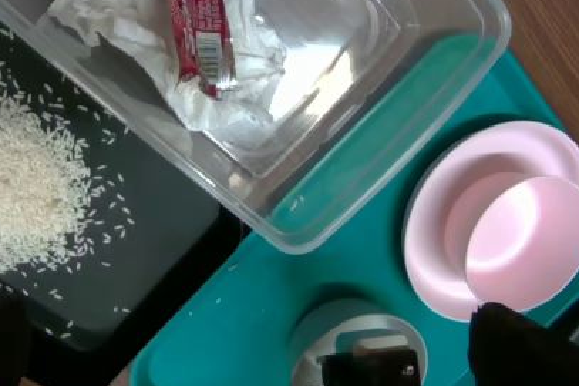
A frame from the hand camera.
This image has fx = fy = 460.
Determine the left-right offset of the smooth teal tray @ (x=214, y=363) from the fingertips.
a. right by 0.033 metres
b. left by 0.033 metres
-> b. left by 0.033 metres
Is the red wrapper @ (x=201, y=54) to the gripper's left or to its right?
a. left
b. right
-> a. left
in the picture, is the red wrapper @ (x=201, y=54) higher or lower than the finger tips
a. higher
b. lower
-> a. higher
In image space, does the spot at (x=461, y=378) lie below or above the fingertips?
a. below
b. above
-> a. below
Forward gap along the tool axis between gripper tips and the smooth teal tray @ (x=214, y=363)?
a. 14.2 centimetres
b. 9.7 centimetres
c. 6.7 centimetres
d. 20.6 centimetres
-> d. 20.6 centimetres
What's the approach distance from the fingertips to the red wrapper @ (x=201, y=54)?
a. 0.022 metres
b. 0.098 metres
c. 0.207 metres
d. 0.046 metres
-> c. 0.207 metres
